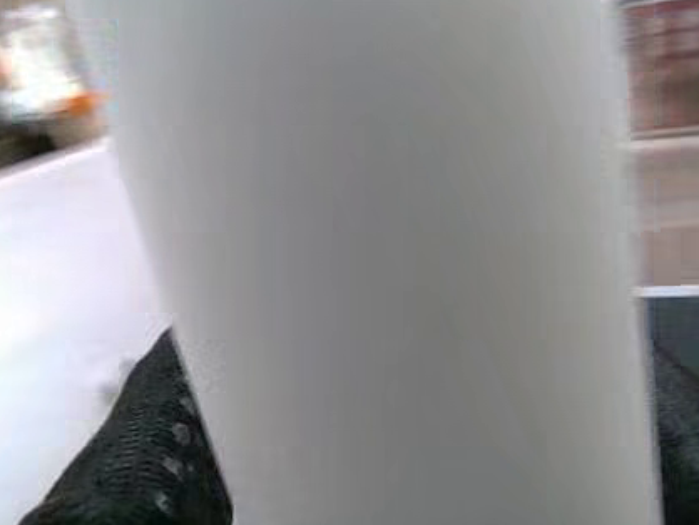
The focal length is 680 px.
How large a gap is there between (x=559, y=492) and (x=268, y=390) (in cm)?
2.6

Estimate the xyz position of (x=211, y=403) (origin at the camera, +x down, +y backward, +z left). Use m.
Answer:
(0.012, -0.058, 0.012)

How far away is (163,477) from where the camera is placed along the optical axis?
0.201ft

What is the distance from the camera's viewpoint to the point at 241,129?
61mm

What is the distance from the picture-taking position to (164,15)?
0.06 meters

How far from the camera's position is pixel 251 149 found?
6.2 cm

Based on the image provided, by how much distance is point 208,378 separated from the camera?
58mm

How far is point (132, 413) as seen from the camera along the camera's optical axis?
69 millimetres

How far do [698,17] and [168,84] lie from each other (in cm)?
95.3

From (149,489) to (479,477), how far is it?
0.03 m

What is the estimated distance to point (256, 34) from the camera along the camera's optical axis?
0.06 m

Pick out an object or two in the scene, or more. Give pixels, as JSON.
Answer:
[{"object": "leg", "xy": [383, 246]}]

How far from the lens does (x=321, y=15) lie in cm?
5.9

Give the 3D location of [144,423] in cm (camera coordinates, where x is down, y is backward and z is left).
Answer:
(1.6, -6.6, 2.0)
